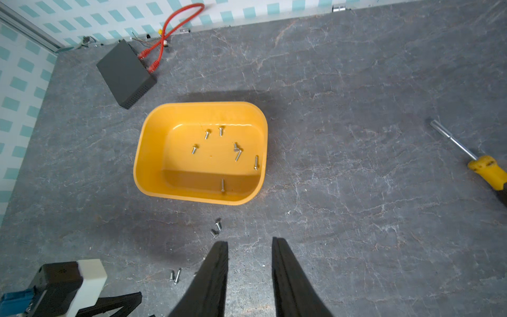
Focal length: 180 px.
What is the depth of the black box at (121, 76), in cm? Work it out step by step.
True size ≈ 10.2 cm
Endpoints: (108, 86), (141, 62)
Size in the image = sqrt((141 - 108)^2 + (86 - 62)^2) = 41 px
Depth = focal length * true size / size in the image = 180 * 10.2 / 41 = 44.8 cm
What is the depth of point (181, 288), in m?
0.326
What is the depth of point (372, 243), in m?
0.282
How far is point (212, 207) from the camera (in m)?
0.349
